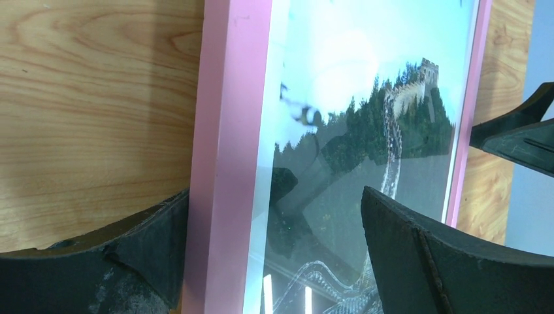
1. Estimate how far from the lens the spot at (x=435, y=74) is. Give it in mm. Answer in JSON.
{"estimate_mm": 276}
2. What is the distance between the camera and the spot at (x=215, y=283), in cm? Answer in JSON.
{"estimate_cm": 13.8}
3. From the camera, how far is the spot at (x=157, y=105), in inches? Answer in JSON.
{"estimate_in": 5.3}
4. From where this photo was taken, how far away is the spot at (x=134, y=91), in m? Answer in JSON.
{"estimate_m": 0.128}
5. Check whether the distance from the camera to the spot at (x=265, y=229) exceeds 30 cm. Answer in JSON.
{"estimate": false}
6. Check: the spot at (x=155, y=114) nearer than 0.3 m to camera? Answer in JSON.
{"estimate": true}
